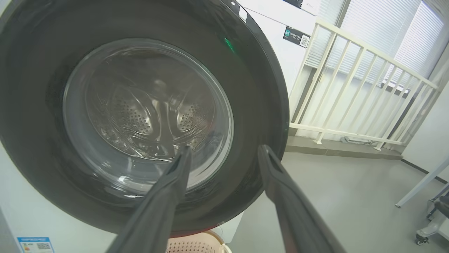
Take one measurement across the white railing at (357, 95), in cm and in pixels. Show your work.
True span ≈ 94.6 cm
Opposite edges: (339, 135), (379, 51)
Span in pixels = √((379 − 339)² + (135 − 51)²) = 93 px
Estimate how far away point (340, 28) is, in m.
1.411
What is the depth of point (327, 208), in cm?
103.9
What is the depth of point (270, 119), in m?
0.313
